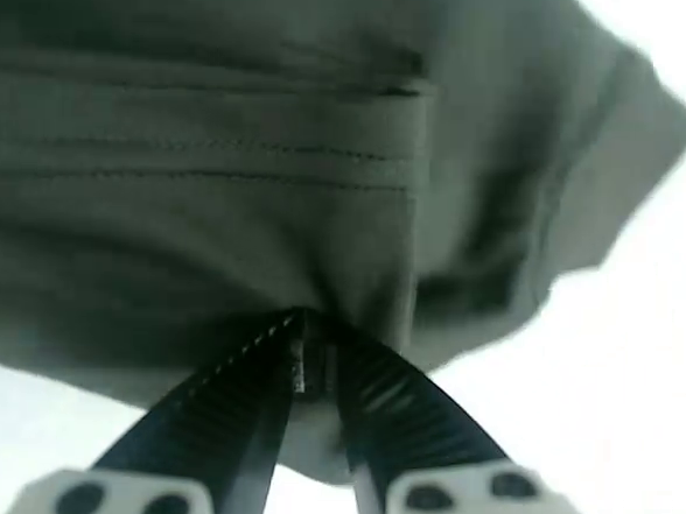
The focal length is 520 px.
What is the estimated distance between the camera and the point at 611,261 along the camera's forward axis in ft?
0.50

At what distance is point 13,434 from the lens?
124mm

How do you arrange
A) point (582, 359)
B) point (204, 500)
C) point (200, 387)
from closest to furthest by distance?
point (204, 500) < point (200, 387) < point (582, 359)

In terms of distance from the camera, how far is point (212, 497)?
0.250 feet

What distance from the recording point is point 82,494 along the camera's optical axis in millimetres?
71

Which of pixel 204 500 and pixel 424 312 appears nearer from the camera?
pixel 204 500

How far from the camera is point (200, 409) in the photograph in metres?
0.10

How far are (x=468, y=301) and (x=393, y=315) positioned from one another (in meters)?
0.02

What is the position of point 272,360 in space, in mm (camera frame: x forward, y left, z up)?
(111, 15, -22)

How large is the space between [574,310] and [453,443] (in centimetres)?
8.4

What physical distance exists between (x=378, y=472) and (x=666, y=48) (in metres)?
0.13

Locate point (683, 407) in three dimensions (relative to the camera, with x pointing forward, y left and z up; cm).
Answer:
(17.6, -11.4, -5.0)

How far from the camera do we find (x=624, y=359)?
16.4 cm

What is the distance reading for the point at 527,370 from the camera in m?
0.16

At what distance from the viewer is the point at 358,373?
0.357ft

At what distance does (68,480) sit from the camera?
7.4 centimetres

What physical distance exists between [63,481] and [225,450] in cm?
2.3

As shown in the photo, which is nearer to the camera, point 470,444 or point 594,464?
point 470,444

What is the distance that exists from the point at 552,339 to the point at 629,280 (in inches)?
1.15

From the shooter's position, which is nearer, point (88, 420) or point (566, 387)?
point (88, 420)

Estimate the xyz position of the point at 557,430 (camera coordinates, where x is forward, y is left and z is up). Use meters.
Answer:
(0.165, -0.067, -0.054)

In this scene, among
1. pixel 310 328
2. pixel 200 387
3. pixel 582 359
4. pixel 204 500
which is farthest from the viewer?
pixel 582 359

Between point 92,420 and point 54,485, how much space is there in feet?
0.19
